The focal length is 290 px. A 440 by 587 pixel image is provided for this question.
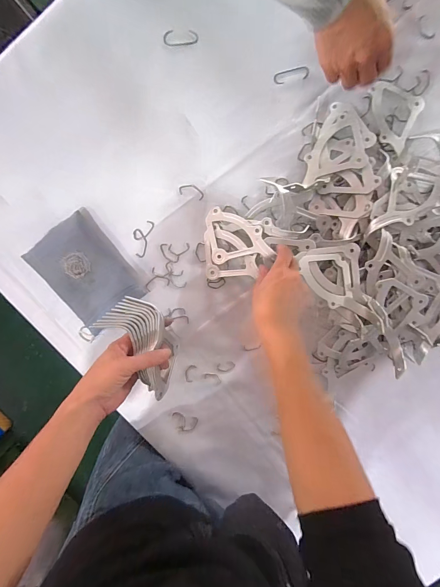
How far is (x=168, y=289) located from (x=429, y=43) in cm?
55.0

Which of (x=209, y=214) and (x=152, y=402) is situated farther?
(x=152, y=402)

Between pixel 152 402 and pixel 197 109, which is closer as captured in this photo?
pixel 197 109

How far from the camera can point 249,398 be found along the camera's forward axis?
1.702ft

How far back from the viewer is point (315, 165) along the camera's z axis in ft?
1.481

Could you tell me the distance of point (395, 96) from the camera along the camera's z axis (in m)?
0.451

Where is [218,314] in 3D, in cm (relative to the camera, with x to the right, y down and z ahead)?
(-0.2, 3.6, 50.0)

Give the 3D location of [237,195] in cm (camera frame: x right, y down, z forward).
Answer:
(2.8, -15.8, 47.4)

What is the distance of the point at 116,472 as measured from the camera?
45.8cm

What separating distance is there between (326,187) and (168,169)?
0.248 m

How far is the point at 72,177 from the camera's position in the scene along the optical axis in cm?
46.3

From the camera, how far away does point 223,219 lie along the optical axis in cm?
46.7

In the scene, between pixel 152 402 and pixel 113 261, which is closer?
pixel 113 261

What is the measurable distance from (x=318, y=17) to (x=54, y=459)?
542 millimetres

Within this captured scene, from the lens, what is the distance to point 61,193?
18.33 inches

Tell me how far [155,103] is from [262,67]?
169 millimetres

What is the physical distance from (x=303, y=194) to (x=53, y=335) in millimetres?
472

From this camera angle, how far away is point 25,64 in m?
0.440

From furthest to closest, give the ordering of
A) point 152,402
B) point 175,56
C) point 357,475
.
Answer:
point 152,402 > point 175,56 > point 357,475

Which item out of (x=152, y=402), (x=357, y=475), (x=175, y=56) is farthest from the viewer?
(x=152, y=402)

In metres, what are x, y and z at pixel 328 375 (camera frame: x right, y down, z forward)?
(0.190, 0.145, 0.518)

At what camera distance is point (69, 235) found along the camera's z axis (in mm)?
449

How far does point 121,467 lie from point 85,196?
0.435 meters
